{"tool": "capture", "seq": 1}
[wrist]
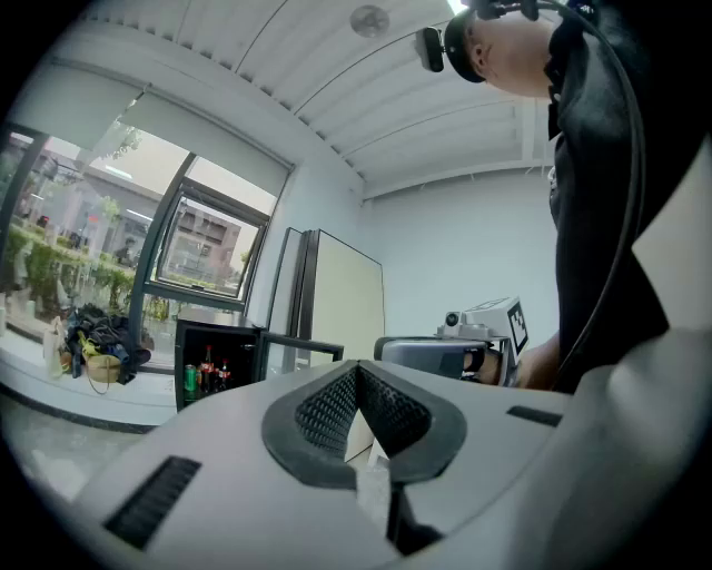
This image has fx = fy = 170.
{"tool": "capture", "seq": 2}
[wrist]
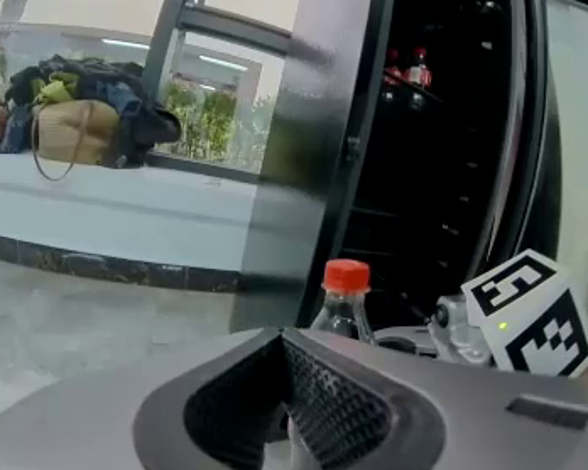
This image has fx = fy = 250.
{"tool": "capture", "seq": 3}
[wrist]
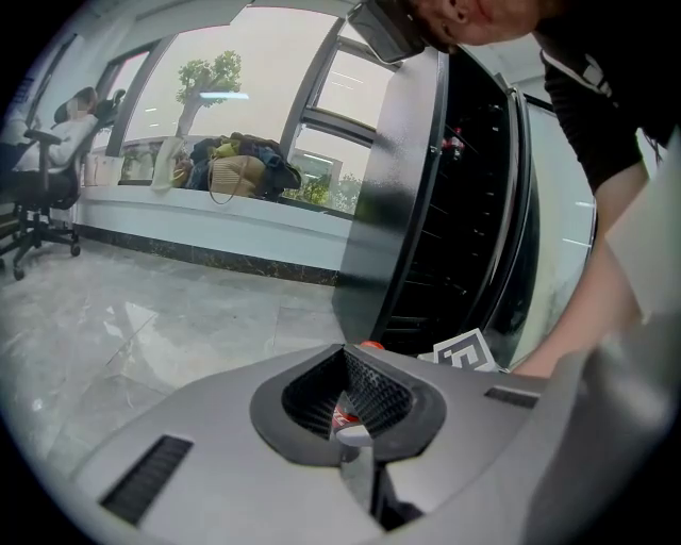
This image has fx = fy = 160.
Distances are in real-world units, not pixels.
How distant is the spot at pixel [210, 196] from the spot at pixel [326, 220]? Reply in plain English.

I get 0.60m.

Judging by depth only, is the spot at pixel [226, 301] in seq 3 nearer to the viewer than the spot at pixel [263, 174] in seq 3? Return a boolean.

true

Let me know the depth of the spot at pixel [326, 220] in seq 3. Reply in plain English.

It's roughly 0.80m from the lens.

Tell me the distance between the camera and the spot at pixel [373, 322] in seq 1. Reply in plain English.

Maybe 1.51m.

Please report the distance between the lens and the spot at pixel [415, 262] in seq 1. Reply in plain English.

1.61m, roughly.

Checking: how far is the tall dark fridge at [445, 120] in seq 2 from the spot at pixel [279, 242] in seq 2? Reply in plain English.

Around 0.43m.

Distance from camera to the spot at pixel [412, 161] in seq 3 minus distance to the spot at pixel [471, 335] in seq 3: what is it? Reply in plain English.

0.15m farther.

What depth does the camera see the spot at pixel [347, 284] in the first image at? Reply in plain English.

About 1.35m from the camera.

